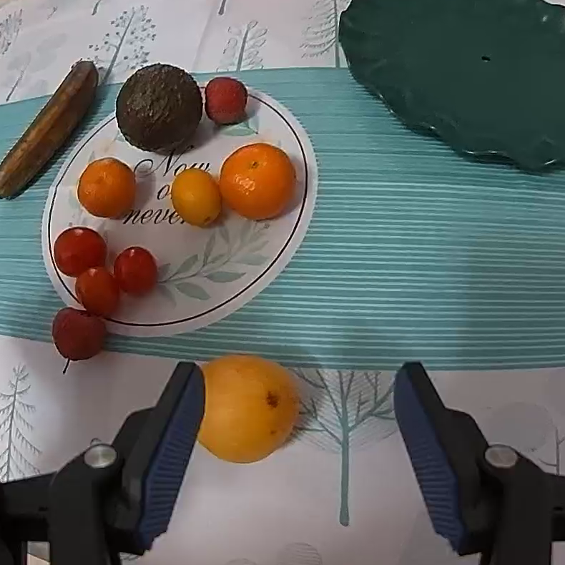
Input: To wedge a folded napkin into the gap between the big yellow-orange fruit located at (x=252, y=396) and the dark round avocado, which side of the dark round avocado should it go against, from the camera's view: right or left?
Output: right
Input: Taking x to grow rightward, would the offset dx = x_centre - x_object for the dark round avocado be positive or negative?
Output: positive
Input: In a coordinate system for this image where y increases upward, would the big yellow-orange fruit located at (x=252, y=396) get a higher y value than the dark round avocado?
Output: no
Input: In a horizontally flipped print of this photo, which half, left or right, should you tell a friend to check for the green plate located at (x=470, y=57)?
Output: left
